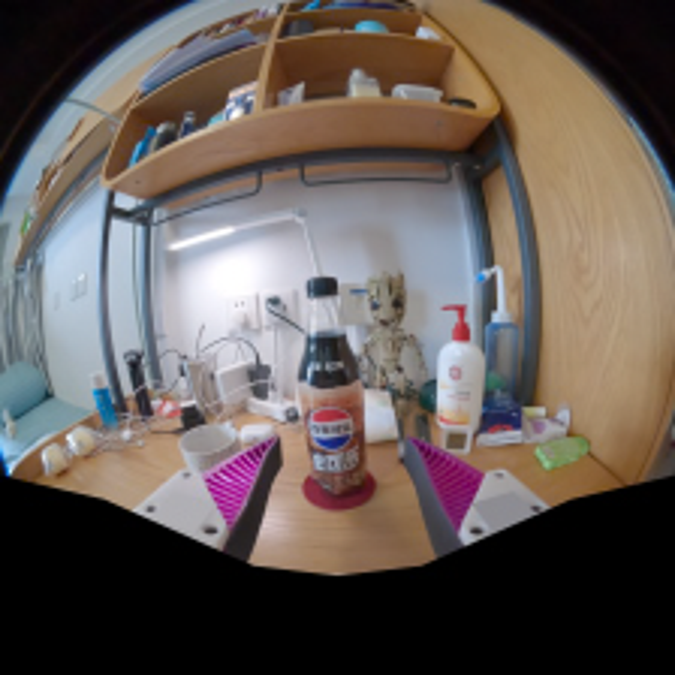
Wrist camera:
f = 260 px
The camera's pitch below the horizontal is 10 degrees.
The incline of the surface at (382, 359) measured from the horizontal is 84 degrees.
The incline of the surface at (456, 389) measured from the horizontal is 88 degrees.
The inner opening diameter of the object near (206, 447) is 0.076 m.
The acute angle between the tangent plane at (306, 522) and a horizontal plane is 0 degrees.
